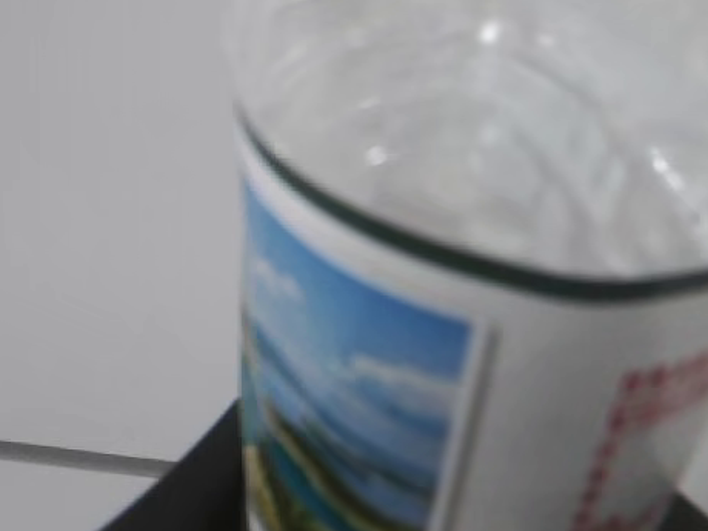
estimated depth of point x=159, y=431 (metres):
0.365
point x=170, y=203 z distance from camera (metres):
0.328
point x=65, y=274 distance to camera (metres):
0.351
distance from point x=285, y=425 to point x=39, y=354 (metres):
0.315
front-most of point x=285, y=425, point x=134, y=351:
point x=285, y=425
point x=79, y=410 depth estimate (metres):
0.357
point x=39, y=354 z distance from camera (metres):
0.353
